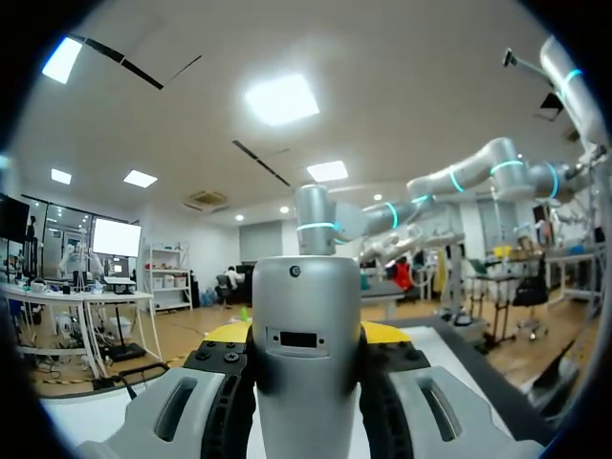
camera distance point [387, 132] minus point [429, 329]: 1.78 m
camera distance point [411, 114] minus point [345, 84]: 0.34 m
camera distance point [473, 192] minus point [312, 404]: 3.62 m
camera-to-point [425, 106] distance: 1.72 m
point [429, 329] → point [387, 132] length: 2.54 m
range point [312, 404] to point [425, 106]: 2.65 m
